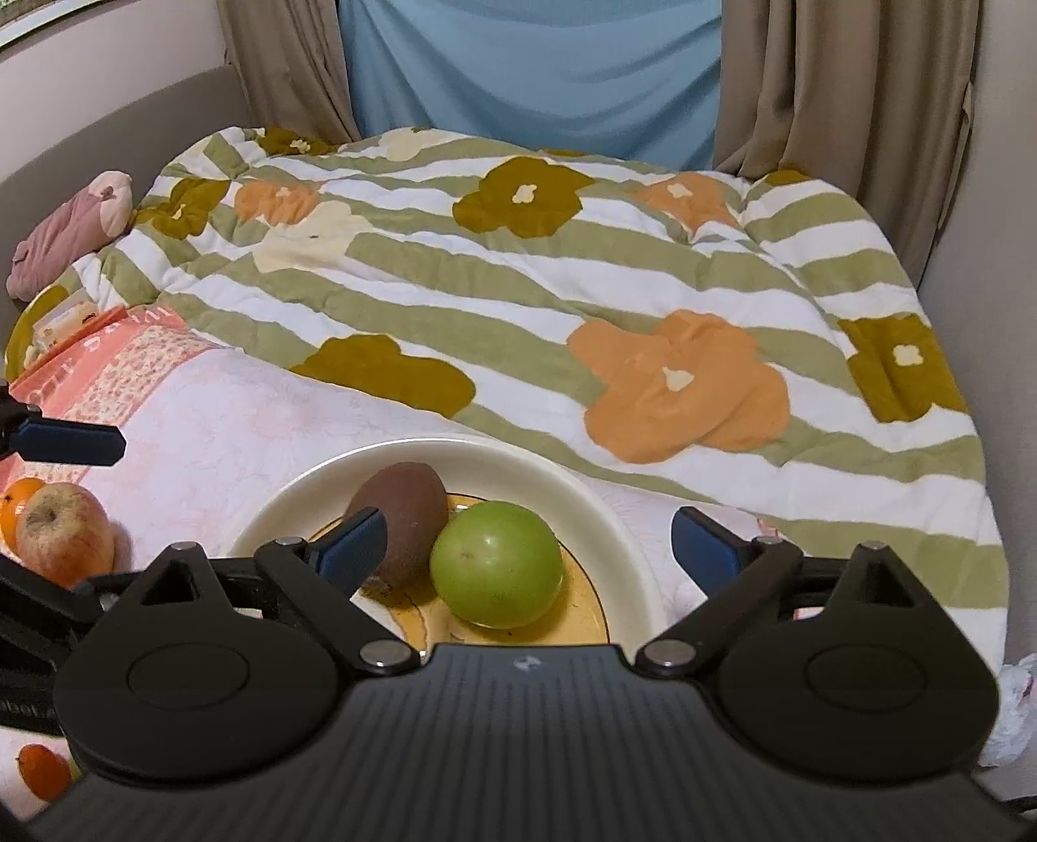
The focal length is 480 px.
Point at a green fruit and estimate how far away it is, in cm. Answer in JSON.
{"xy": [494, 565], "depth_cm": 17.0}
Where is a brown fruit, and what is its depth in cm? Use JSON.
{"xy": [408, 492], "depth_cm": 20.4}
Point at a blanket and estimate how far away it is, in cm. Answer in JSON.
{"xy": [707, 337], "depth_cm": 57.9}
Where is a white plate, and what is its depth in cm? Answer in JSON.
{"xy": [487, 469], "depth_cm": 22.6}
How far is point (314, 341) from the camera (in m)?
0.644
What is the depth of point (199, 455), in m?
0.265
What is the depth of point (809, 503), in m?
0.418
